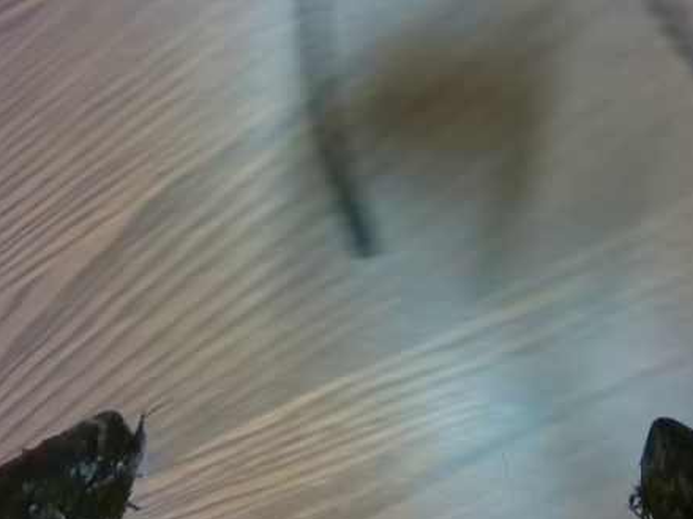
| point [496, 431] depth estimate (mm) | 257 |
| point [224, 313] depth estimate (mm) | 250 |
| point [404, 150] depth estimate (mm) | 208 |
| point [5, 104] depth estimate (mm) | 224 |
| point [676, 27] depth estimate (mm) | 175 |
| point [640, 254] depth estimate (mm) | 210 |
